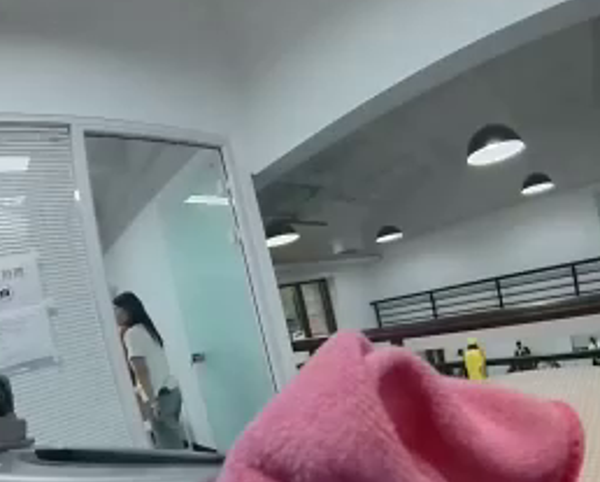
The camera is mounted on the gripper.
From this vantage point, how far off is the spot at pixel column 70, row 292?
1.615 meters
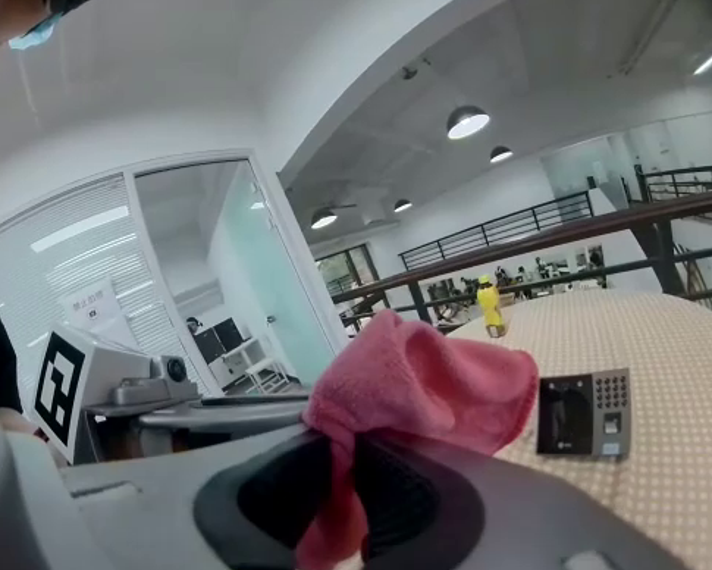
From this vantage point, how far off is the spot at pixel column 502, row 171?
6.037 meters
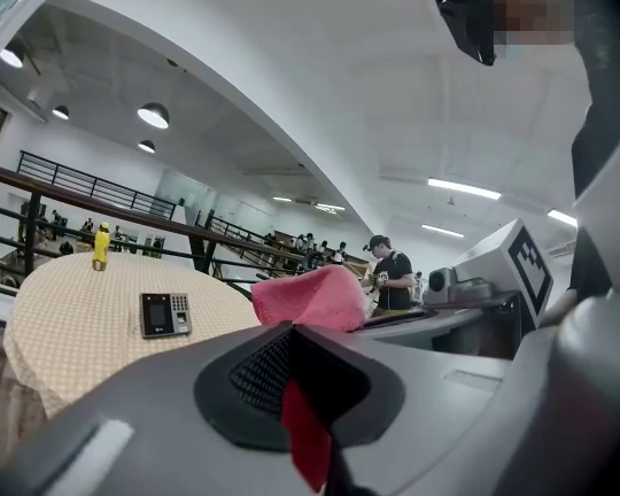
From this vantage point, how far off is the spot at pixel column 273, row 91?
1.488 meters
